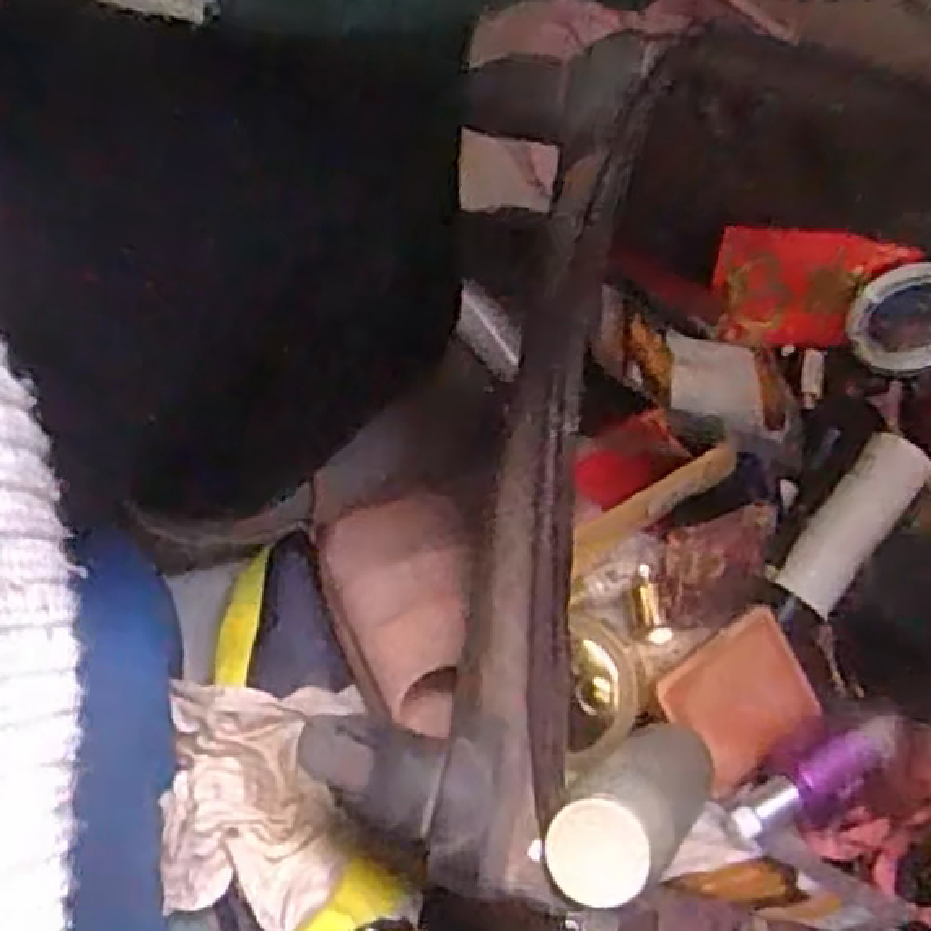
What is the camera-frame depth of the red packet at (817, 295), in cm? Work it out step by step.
Opposite edges: (718, 248), (923, 258)
Actual span across the line of sight ≈ 11.7 cm
Span in pixels = √((923 − 718)² + (258 − 248)²) = 205 px
Focal length ≈ 1110 px
Distance from the camera = focal length × actual span / span in pixels = 1110 × 11.7 / 205 = 63.4 cm
